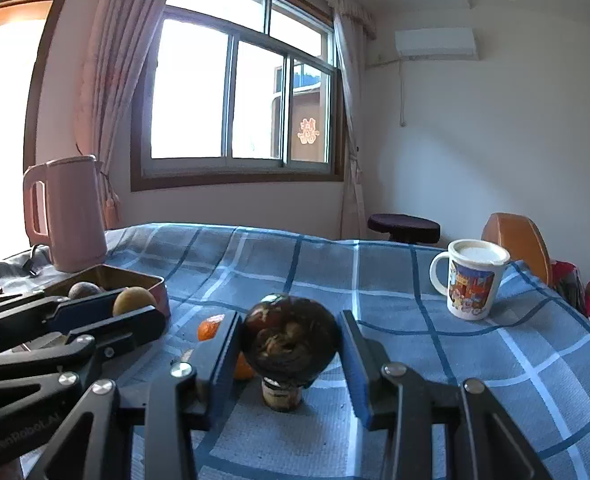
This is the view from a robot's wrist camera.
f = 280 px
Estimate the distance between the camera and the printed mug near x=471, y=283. 0.31 metres
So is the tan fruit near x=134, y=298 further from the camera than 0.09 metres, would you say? yes
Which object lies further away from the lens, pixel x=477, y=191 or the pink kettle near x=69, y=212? pixel x=477, y=191
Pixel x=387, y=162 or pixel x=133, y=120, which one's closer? pixel x=133, y=120
